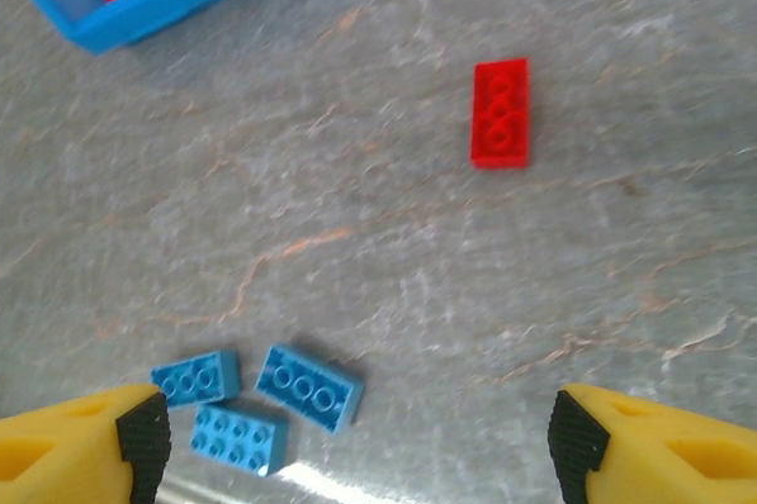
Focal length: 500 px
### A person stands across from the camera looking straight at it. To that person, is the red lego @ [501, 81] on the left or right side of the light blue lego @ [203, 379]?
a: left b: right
a

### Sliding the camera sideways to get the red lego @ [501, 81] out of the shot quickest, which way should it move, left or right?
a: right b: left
b

